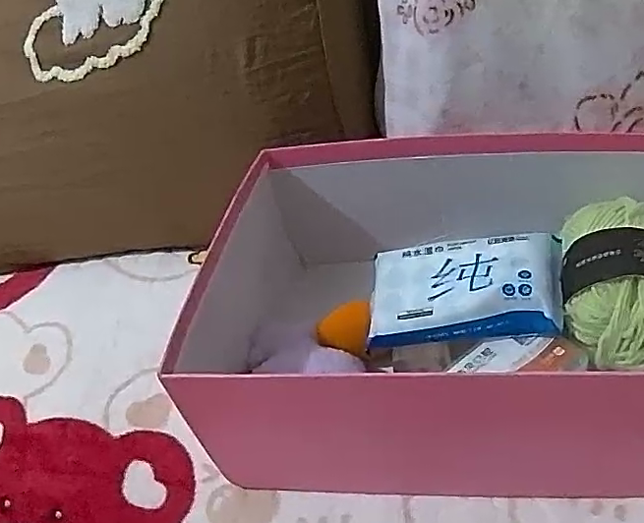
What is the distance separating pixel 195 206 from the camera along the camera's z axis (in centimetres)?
59.2

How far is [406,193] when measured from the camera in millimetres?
512

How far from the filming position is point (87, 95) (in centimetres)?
56.6

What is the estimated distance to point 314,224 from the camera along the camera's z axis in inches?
21.68

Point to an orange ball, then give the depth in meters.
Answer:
[345, 325], 0.468 meters

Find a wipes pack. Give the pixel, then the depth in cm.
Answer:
(463,288), 43.3 cm

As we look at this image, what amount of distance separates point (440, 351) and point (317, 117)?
0.204 metres

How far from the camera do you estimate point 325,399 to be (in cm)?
35.4

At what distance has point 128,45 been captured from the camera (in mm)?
535

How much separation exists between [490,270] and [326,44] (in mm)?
212

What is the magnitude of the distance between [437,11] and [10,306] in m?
0.450

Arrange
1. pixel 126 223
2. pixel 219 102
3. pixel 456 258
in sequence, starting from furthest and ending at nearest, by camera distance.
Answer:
pixel 126 223
pixel 219 102
pixel 456 258

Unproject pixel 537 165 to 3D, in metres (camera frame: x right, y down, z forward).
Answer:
(0.140, -0.066, 0.471)

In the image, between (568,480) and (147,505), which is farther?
(147,505)

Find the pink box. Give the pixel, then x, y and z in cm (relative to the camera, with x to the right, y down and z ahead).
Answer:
(448, 429), at (6.2, 8.3, 35.2)

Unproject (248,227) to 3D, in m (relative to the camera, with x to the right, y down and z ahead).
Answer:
(-0.050, -0.023, 0.494)

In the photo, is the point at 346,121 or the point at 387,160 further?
the point at 346,121

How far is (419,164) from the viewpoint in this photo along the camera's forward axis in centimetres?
49.3

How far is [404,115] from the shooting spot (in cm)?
52.6

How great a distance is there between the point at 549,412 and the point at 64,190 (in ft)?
1.497
